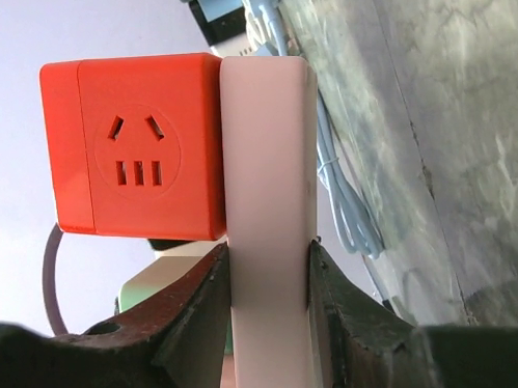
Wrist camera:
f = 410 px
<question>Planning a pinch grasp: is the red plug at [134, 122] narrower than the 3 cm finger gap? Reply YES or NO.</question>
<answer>NO</answer>
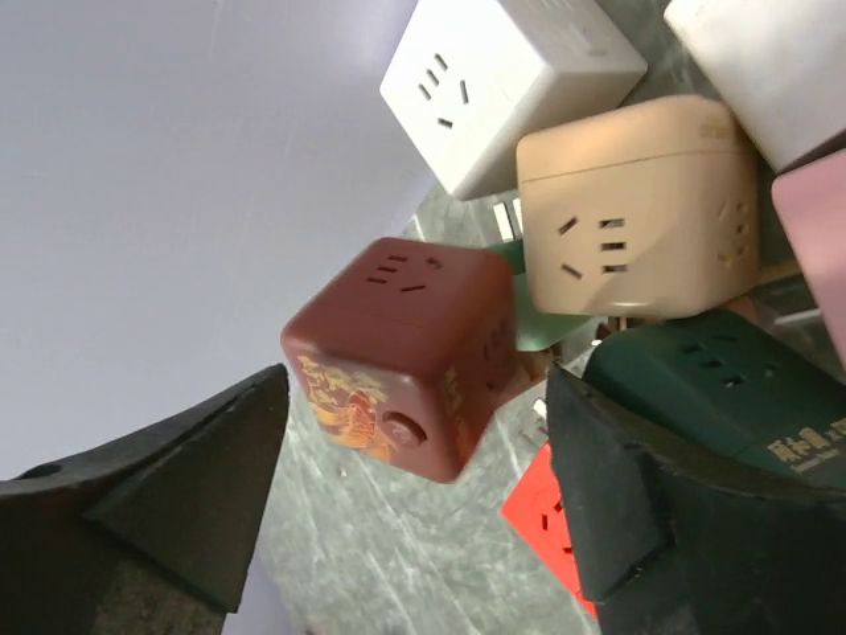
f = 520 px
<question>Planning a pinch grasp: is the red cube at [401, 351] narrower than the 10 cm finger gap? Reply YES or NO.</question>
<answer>YES</answer>
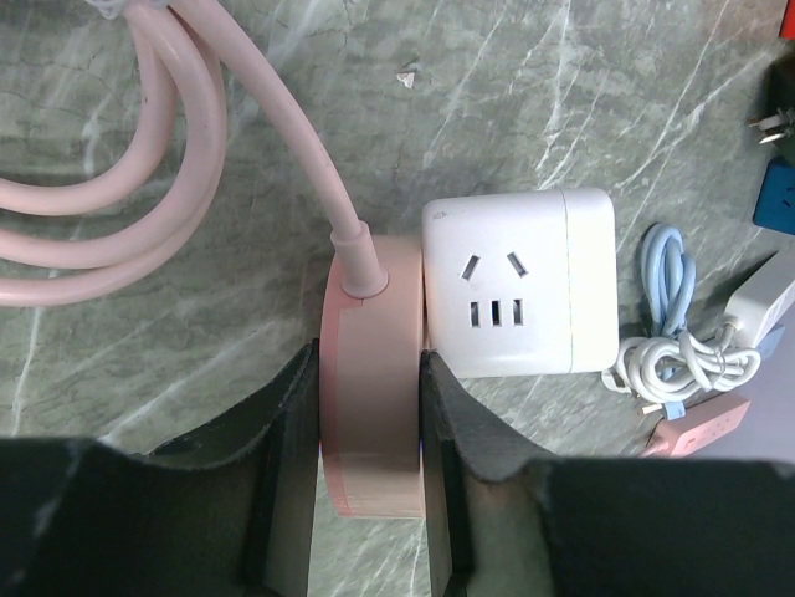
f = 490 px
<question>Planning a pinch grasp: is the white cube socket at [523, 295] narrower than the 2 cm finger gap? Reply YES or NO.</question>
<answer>NO</answer>
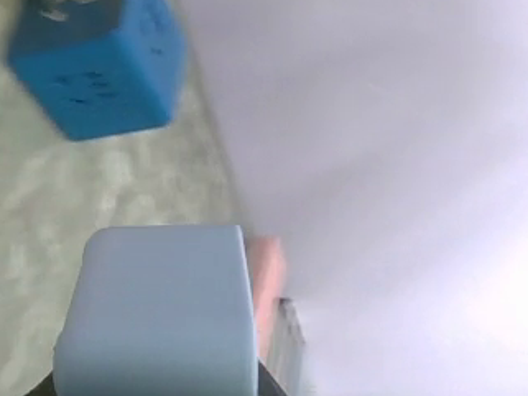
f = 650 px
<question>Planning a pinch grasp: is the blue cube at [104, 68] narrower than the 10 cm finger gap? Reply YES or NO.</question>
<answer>YES</answer>
